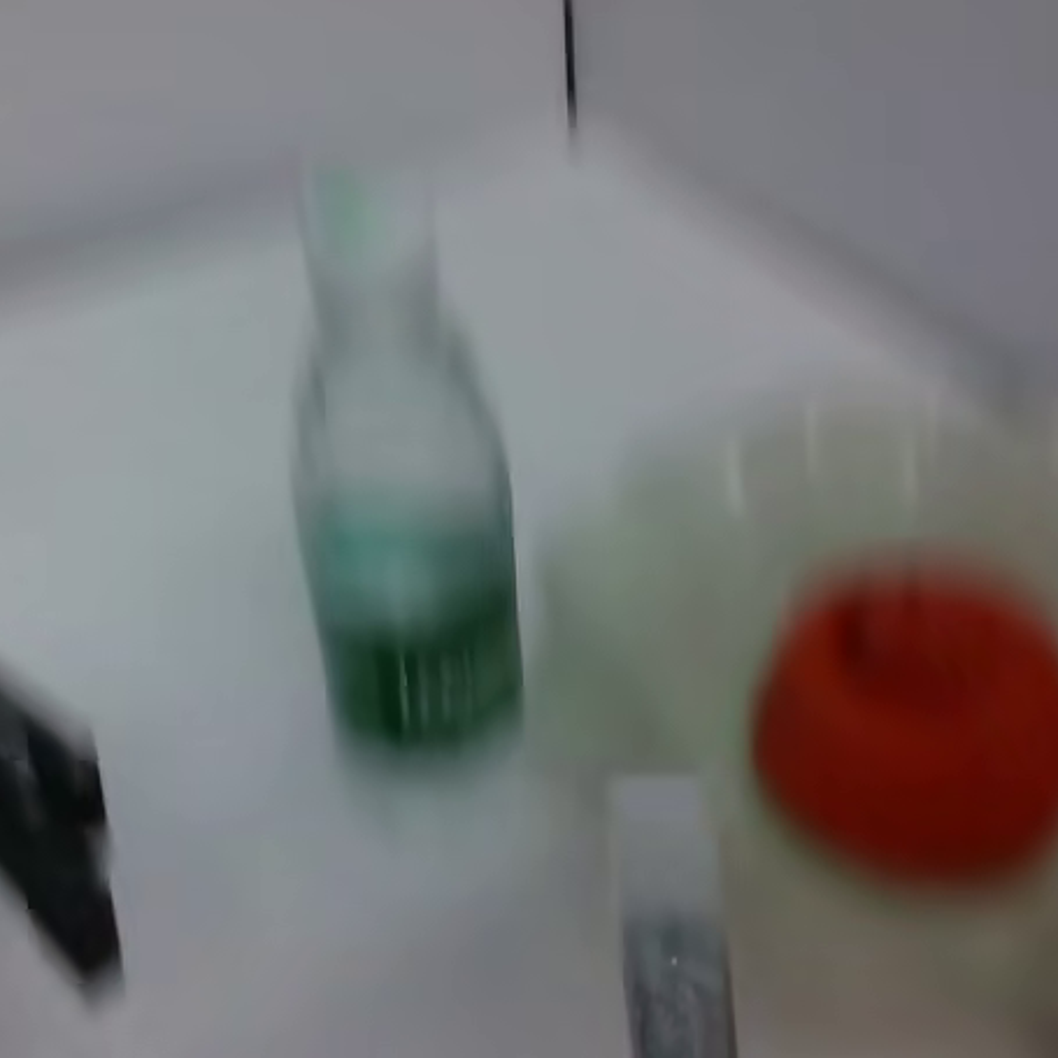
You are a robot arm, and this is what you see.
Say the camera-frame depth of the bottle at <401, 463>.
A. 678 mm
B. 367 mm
B
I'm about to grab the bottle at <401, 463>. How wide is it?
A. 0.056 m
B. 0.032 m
A
